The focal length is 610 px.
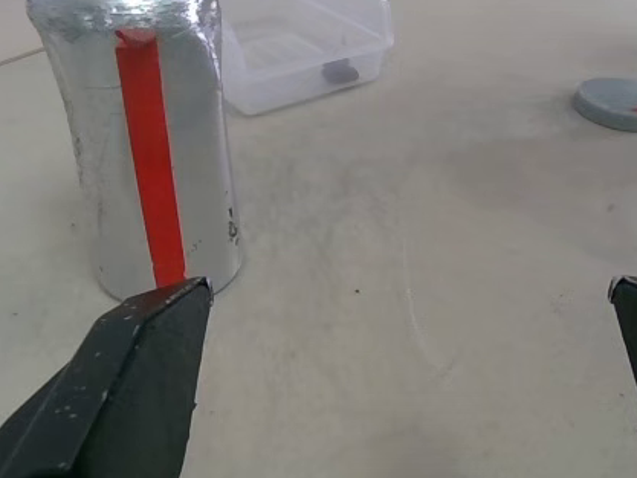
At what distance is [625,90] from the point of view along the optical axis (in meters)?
0.311

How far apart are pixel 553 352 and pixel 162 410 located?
0.137m

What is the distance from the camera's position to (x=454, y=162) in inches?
10.19

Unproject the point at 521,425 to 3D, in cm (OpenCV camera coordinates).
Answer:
(5.5, 5.0, 15.7)

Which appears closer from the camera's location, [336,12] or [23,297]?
[23,297]

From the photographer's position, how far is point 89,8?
0.481ft

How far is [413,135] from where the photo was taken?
27.6 cm

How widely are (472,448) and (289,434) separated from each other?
0.048 metres

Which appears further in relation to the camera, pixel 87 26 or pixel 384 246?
pixel 384 246

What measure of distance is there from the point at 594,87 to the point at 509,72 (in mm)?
47

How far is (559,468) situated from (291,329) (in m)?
0.084

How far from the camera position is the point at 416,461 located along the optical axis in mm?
149

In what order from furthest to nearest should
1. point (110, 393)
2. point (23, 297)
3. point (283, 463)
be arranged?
1. point (23, 297)
2. point (283, 463)
3. point (110, 393)

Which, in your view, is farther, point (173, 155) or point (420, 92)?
point (420, 92)

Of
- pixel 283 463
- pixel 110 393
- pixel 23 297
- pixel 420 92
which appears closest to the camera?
pixel 110 393

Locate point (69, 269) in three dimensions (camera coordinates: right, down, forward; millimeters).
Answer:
(-80, 10, 199)

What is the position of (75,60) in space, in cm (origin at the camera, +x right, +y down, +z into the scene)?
(-5.9, -4.4, 15.3)

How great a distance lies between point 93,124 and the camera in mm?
161

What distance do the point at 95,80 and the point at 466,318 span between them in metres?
0.126

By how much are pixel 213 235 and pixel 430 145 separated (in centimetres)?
12.3

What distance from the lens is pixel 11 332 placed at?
0.178 m

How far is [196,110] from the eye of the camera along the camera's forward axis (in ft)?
0.543

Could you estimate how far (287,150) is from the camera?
26.1 centimetres
